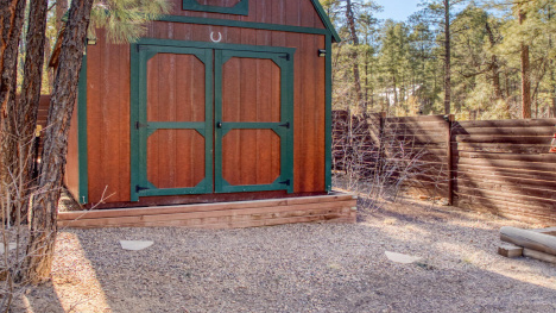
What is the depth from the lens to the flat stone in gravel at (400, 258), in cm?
415.8
